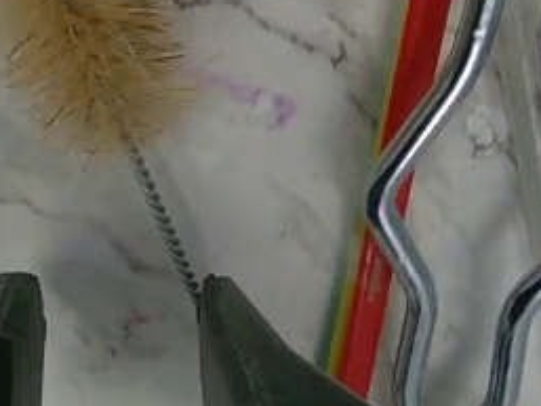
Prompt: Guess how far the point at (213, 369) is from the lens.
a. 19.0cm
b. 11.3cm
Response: b

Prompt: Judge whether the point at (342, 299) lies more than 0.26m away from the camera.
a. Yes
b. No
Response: b

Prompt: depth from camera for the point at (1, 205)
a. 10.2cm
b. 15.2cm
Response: b

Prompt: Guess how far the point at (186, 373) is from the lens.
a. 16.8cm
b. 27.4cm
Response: a

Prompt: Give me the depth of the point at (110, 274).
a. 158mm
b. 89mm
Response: a

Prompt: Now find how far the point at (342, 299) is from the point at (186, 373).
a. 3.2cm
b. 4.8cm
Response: a

